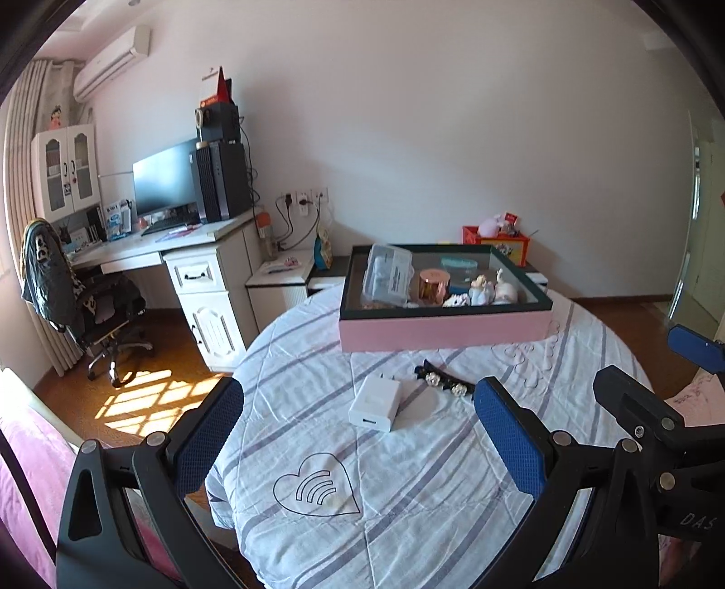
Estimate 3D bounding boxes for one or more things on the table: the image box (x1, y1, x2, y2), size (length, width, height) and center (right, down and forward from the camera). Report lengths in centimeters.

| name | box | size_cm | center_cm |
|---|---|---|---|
| white power adapter | [348, 375, 401, 432] | [4.7, 3.9, 1.9] | [1.4, 10.2, 24.6] |

